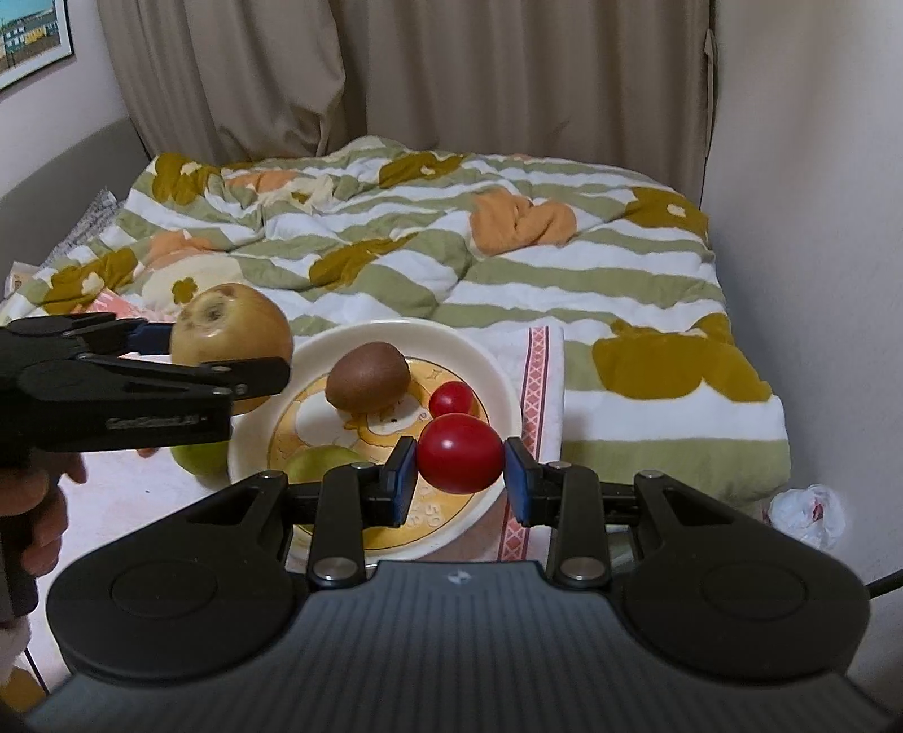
In reality, the small red tomato near (459, 451) is 2.8cm wide.
For the kiwi near (371, 378), the width is 4.8cm.
Looking through the camera, the small red tomato near (459, 451) is about 12.9cm away.
The green apple near (205, 459) lies at roughly 25.6cm from the camera.
